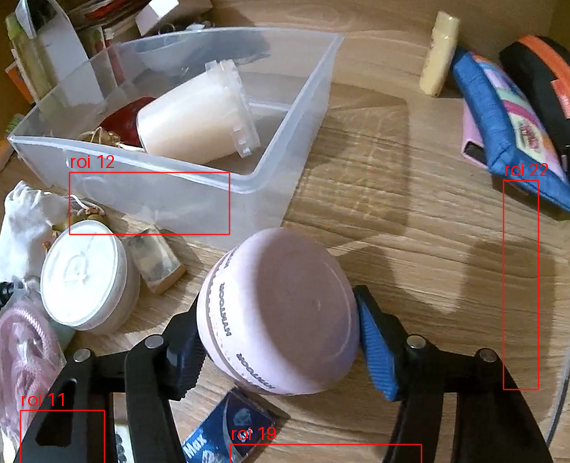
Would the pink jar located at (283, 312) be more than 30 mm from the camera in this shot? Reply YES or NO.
YES.
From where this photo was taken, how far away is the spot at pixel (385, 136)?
The spot at pixel (385, 136) sits about 191 mm away.
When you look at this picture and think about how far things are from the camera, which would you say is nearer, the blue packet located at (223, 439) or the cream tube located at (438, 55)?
Pretty sure it's the blue packet.
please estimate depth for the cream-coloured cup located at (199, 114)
It's roughly 130 mm from the lens.
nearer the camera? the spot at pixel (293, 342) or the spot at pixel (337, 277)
That's the spot at pixel (293, 342).
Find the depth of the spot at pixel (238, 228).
Roughly 113 mm.
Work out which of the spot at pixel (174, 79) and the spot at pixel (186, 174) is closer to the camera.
The spot at pixel (186, 174) is nearer the lens.
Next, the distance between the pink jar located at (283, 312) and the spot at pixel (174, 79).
~262 mm
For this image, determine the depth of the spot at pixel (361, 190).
The depth is 164 mm.
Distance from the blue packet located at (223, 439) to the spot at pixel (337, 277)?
Best guess: 91 mm.
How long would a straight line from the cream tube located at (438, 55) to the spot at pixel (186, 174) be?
roughly 265 mm
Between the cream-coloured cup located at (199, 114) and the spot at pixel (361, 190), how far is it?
About 110 mm, straight-line.
